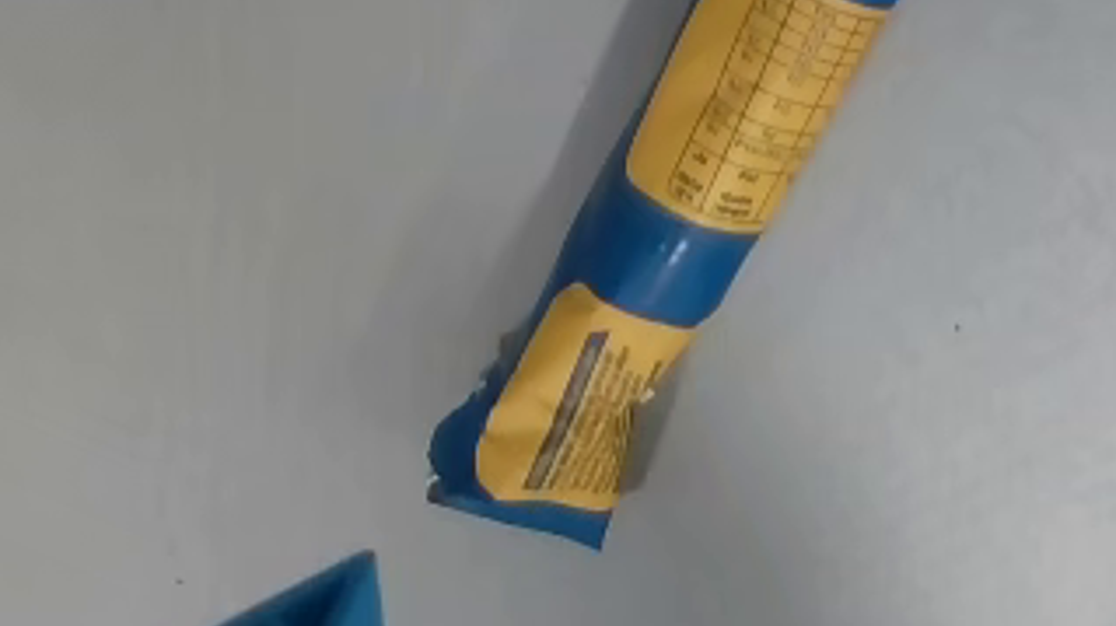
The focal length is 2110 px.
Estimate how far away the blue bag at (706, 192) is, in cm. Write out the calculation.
Actual size ≈ 3.1 cm
Endpoints: (623, 147), (767, 226)
Apparent size = sqrt((767 - 623)^2 + (226 - 147)^2) = 164 px
Distance from the camera = focal length * actual size / apparent size = 2110 * 3.1 / 164 = 39.9 cm
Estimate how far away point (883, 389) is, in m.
0.449
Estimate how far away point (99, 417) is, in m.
0.447
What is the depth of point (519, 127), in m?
0.423
